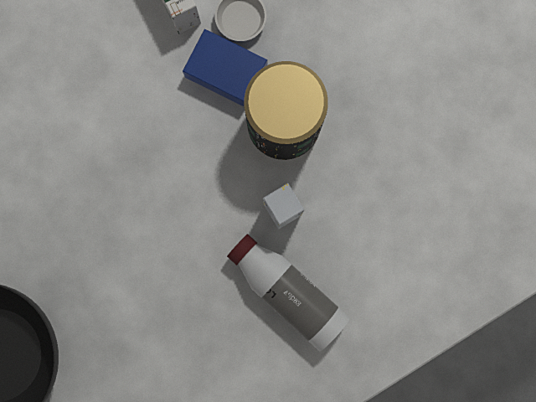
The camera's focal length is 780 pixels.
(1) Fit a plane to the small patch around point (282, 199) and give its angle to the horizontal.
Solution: 0°
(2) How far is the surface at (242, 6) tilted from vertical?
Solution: 90°
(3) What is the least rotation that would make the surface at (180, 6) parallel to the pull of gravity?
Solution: 90°
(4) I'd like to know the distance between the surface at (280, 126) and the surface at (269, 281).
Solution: 6 in
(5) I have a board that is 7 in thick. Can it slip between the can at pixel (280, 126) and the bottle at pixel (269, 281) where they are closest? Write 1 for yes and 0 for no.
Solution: 0
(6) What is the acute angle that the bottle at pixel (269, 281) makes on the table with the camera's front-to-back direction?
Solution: 46°
